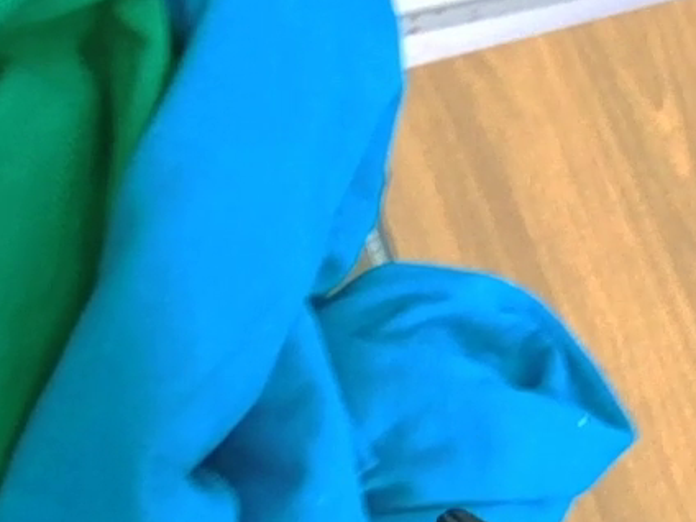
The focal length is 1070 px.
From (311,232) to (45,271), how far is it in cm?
6.1

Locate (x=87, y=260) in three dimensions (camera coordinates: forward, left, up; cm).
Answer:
(20.7, 5.1, 0.0)

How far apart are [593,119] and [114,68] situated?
0.933ft

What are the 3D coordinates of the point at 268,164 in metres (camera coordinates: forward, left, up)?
(0.219, 0.017, 0.019)

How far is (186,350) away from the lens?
202mm

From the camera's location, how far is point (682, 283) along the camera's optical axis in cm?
46.1

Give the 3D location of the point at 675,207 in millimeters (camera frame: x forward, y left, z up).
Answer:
(468, -131, 20)

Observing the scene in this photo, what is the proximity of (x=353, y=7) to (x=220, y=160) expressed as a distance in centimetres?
6.1

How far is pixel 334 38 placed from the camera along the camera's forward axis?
0.24 meters

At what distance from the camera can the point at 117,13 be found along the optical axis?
20.2cm

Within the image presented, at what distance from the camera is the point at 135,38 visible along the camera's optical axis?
0.20 metres

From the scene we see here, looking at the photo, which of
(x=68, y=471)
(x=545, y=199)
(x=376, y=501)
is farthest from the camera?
(x=545, y=199)

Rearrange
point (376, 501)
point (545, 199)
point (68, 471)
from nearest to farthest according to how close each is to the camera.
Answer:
point (68, 471) < point (376, 501) < point (545, 199)

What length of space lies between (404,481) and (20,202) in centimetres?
11.6

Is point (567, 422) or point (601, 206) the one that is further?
point (601, 206)

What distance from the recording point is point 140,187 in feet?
0.66

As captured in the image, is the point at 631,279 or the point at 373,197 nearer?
the point at 373,197

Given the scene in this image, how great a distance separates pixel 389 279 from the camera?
281 millimetres

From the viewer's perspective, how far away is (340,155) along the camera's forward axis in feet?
0.81

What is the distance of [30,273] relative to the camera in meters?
0.19

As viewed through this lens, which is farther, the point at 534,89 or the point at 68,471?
the point at 534,89

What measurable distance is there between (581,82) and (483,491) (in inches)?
9.64

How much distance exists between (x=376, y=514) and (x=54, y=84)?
0.12 meters
